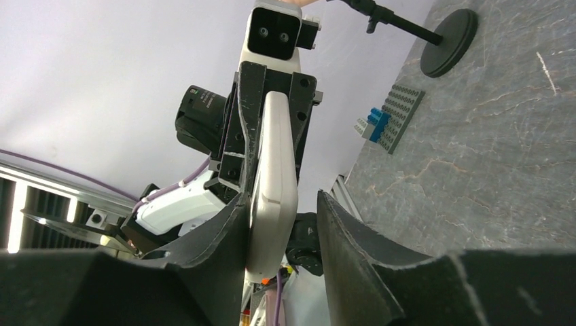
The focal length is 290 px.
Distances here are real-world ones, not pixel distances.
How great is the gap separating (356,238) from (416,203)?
0.40 metres

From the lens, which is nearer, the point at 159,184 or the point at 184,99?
the point at 184,99

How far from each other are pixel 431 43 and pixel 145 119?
0.66 metres

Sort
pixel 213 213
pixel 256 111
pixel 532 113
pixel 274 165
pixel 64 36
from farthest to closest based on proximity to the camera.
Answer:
pixel 64 36 → pixel 213 213 → pixel 532 113 → pixel 256 111 → pixel 274 165

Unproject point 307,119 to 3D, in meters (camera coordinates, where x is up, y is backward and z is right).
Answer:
(0.034, -0.229, 0.016)

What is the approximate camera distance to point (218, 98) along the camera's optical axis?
1.060ft

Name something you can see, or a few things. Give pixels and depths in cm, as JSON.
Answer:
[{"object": "remote control", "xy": [272, 170], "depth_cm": 13.0}]

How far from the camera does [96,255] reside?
0.112ft

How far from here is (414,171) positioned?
1.550 feet

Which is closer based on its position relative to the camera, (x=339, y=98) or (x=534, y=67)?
(x=534, y=67)

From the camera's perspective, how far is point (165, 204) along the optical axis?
43.8 centimetres

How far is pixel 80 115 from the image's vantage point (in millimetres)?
726

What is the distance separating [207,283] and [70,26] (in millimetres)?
827

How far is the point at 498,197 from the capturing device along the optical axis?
0.31 meters

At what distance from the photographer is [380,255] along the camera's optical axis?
7.0 cm

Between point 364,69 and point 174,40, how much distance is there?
450 millimetres

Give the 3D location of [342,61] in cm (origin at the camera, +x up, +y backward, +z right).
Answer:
(24.1, -69.4, 13.1)

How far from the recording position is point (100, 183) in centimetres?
79.1
